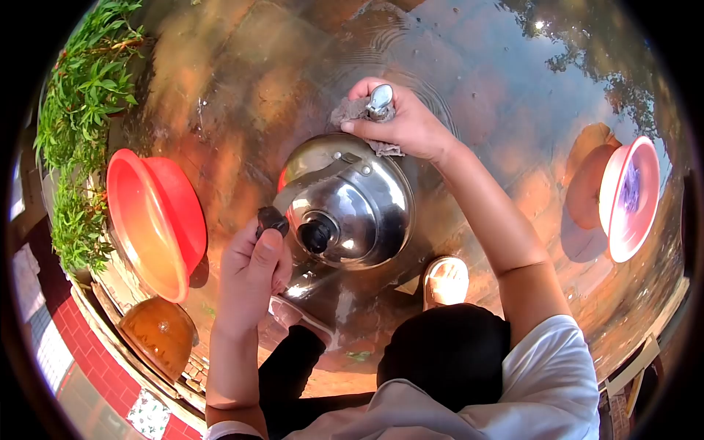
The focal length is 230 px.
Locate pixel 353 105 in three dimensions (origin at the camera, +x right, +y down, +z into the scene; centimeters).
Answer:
(-0.1, -12.5, 20.5)

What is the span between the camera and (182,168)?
20.73 inches

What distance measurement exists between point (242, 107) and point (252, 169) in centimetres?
15.6

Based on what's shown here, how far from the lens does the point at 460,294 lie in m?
0.504

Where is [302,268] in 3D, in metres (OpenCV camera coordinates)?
(-0.071, 0.057, 0.303)

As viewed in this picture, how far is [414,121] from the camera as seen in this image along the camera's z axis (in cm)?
20.4

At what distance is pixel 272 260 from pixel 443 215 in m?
0.403

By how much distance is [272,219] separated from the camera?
6.51 inches

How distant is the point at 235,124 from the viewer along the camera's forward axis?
44.3cm

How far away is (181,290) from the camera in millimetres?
491

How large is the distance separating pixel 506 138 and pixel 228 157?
65.1 cm

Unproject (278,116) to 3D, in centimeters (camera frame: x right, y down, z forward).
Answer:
(-16.5, -24.2, 42.5)

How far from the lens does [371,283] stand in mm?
582

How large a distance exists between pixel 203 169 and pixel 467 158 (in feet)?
2.074

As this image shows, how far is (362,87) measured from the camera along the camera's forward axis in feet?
0.664

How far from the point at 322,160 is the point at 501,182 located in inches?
15.29

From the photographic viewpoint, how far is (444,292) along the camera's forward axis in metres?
0.495

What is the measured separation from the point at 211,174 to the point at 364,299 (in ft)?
1.839
